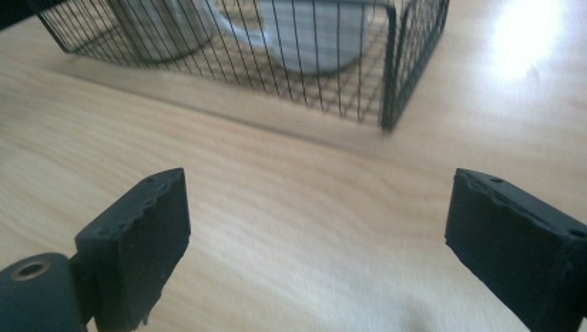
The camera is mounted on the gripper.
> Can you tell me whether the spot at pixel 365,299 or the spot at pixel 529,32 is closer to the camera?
Checking the spot at pixel 365,299 against the spot at pixel 529,32, the one with less depth is the spot at pixel 365,299.
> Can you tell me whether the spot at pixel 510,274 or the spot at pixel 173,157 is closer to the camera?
Checking the spot at pixel 510,274 against the spot at pixel 173,157, the one with less depth is the spot at pixel 510,274.
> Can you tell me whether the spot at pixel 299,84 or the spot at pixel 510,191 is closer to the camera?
Checking the spot at pixel 299,84 against the spot at pixel 510,191, the one with less depth is the spot at pixel 510,191.
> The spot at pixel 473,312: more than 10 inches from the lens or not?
no
